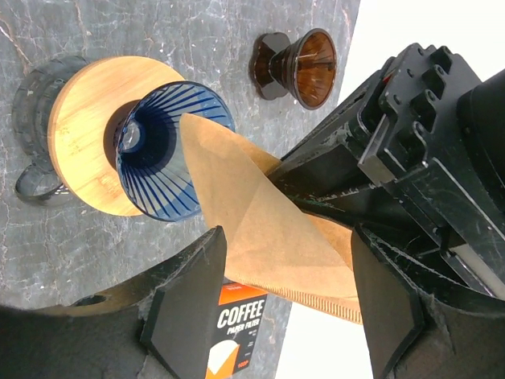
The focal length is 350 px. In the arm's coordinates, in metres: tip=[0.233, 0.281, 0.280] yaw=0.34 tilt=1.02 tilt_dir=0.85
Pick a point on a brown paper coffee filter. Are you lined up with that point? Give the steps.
Brown paper coffee filter: at (287, 245)
Spot straight below the gripper: (90, 157)
Error right in the picture ≈ 0.015 m
Error up in the picture ≈ -0.019 m
Picture right, in the arm's axes = (cos(yaw), sin(yaw)) = (cos(0.34), sin(0.34)) = (0.943, 0.333)
Picture up, in the arm's axes = (-sin(yaw), cos(yaw)) = (-0.333, 0.943)
Move = error right * picture right + error up * picture up = 0.015 * (0.943, 0.333) + (-0.019) * (-0.333, 0.943) = (0.020, -0.013) m
Goal = tip + move = (0.233, 0.281) + (0.020, -0.013) = (0.253, 0.268) m
Distance to move = sqrt(0.020^2 + (-0.013)^2) = 0.024 m
Lined up (within 0.02 m)? 0.024 >= 0.02, so no
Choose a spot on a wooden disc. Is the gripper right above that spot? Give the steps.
Wooden disc: at (100, 94)
Spot straight below the gripper: (90, 157)
Error right in the picture ≈ 0.016 m
Error up in the picture ≈ 0.040 m
Picture right, in the arm's axes = (cos(yaw), sin(yaw)) = (cos(0.34), sin(0.34)) = (0.943, 0.333)
Picture up, in the arm's axes = (-sin(yaw), cos(yaw)) = (-0.333, 0.943)
Move = error right * picture right + error up * picture up = 0.016 * (0.943, 0.333) + 0.040 * (-0.333, 0.943) = (0.002, 0.043) m
Goal = tip + move = (0.233, 0.281) + (0.002, 0.043) = (0.235, 0.324) m
Distance to move = sqrt(0.002^2 + 0.043^2) = 0.043 m
Lined up (within 0.02 m)? 0.043 >= 0.02, so no
